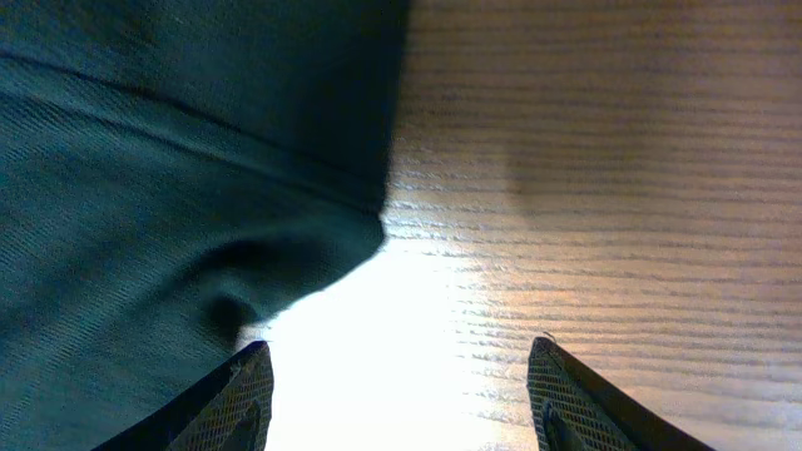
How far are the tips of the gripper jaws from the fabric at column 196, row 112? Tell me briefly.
About 9.4 centimetres from the fabric at column 196, row 112.
